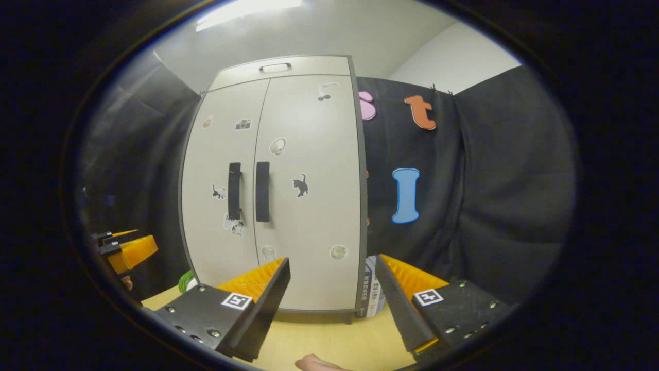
The depth of point 405,89 exceeds that of point 247,258 by 37 cm.
From where the picture was taken, the pale grey double-door shoe cabinet at 309,154 is about 38 cm away.
The depth at point 443,186 is 72 cm.
Seen from the camera, of point 363,245 and point 399,177 the further one is point 399,177.
Point 403,224 is at a depth of 72 cm.
The vector from point 443,186 to the pale grey double-door shoe cabinet at 309,154 has a length of 73 cm.
